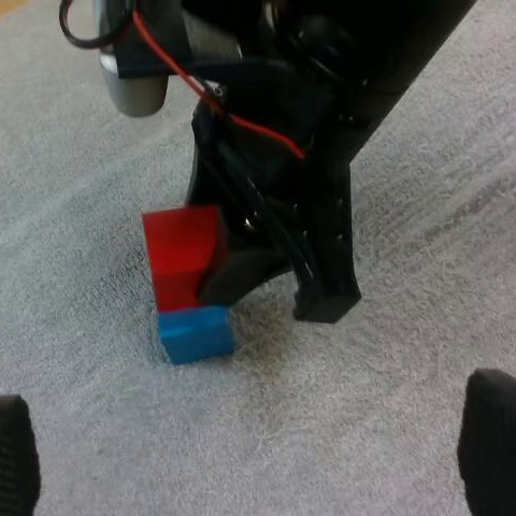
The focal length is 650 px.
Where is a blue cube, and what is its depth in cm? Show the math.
Pixel: (195, 334)
Edges: (159, 340), (231, 330)
Span in pixels = √((231 − 159)² + (340 − 330)²) = 73 px
True span ≈ 4.0 cm
Depth = focal length × true span ÷ span in pixels = 650 × 4.0 ÷ 73 = 35.6 cm
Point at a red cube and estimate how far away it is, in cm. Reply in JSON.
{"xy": [182, 253], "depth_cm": 31.0}
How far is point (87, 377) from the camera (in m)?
0.394
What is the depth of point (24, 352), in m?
0.410
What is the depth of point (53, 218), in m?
0.467
